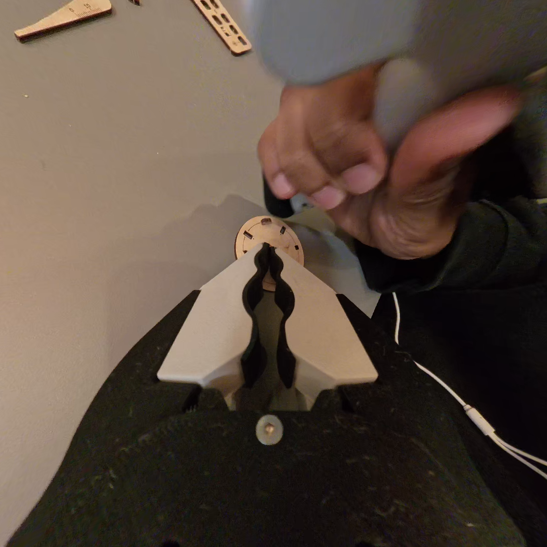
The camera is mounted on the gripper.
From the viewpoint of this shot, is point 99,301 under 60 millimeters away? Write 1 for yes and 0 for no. 0
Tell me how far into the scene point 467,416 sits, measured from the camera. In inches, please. 6.1 inches
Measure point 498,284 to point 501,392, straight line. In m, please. 0.090 meters
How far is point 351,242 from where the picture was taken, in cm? 21.8 centimeters
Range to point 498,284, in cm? 19.7 centimeters
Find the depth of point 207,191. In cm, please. 14.3 centimeters
